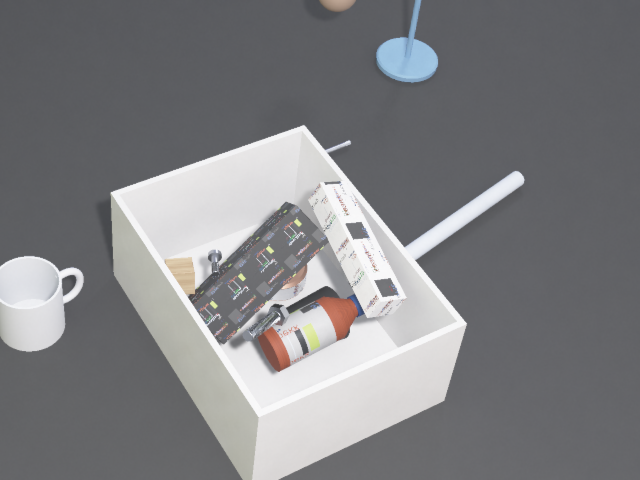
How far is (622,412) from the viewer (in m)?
1.74

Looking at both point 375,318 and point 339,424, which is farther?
point 375,318

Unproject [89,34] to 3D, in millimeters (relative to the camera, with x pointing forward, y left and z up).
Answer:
(2159, 390, 348)

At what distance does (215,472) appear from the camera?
1.62 m

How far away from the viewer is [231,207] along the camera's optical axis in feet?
6.04

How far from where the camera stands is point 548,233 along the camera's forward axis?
6.406ft

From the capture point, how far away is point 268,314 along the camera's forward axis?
5.338 feet

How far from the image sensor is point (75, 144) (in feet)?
6.50

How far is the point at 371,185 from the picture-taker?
1.99 metres

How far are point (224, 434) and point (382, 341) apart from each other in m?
0.28

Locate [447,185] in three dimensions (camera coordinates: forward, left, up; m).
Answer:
(2.001, -0.200, 0.086)

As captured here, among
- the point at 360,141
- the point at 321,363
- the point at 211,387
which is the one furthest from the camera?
the point at 360,141

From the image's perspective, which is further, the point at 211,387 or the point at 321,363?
the point at 321,363

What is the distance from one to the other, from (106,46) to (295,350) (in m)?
0.76

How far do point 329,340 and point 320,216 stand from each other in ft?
0.56

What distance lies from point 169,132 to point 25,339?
469 millimetres

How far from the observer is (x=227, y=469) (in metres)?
1.62
